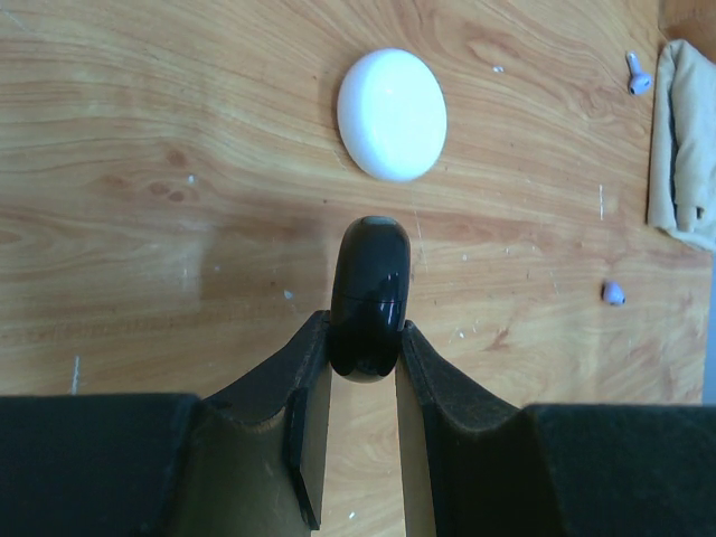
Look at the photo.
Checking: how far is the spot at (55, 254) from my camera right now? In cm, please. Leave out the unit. 11.3
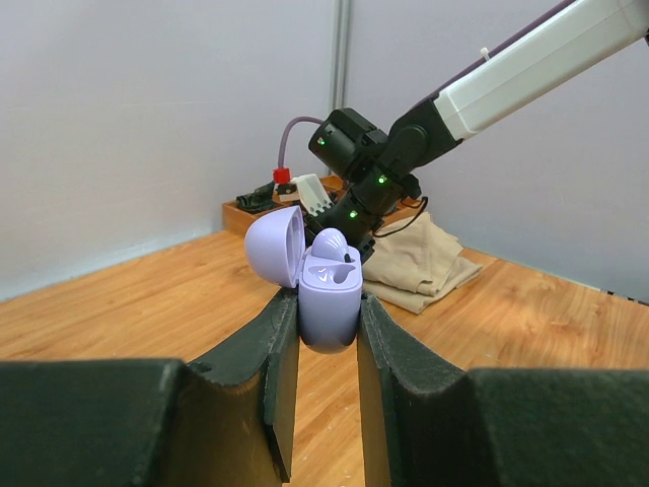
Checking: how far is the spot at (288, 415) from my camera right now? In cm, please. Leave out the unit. 10.8
